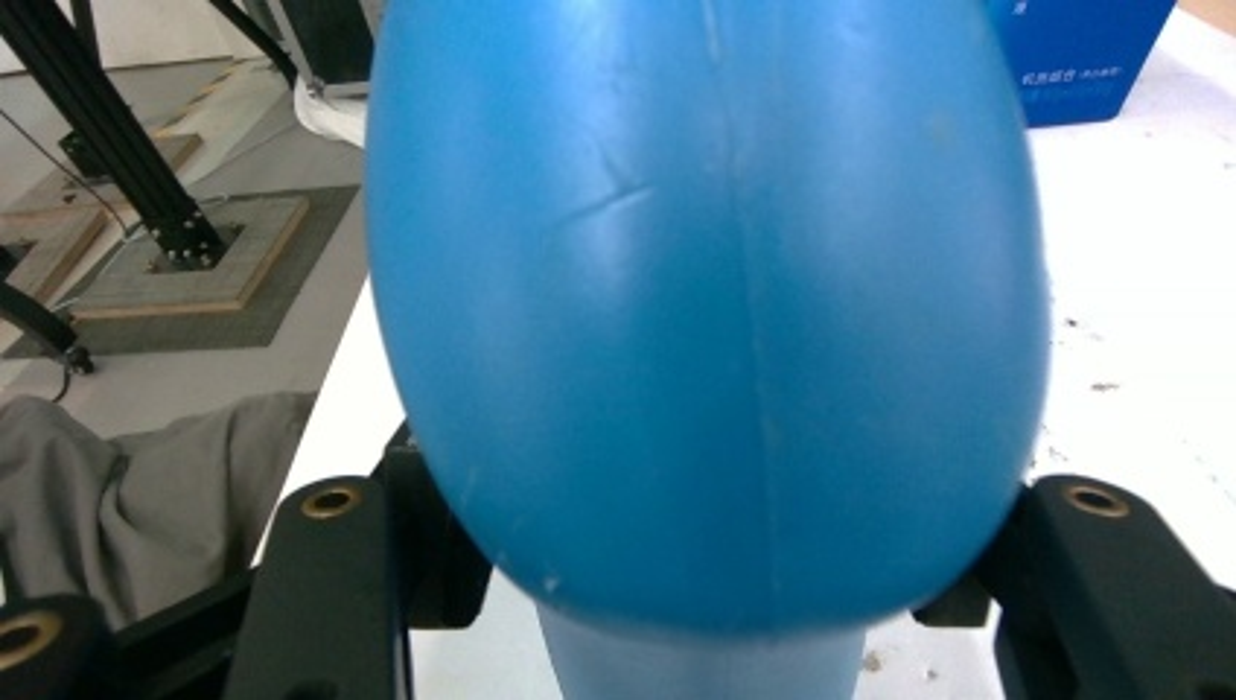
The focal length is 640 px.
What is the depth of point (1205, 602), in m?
0.056
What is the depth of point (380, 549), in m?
0.065
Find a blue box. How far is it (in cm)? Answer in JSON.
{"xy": [1080, 42], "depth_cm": 30.2}
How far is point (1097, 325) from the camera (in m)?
0.235
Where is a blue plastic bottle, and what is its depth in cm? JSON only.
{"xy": [709, 281], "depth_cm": 4.8}
